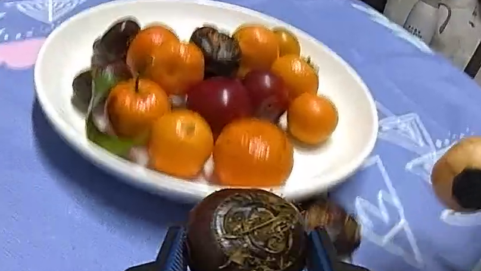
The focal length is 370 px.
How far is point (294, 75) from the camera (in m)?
0.271
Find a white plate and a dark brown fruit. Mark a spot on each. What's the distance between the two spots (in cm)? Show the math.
White plate: pixel (94, 21), depth ≈ 28.4 cm
Dark brown fruit: pixel (246, 236), depth ≈ 10.7 cm
Difference across the image ≈ 18.7 cm
Depth difference = 28.4 - 10.7 = 17.7 cm
Total distance = sqrt(difference across the image^2 + depth difference^2) = sqrt(18.7^2 + 17.7^2) = 25.7 cm
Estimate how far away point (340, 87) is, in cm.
31.1
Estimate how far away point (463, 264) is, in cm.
21.3
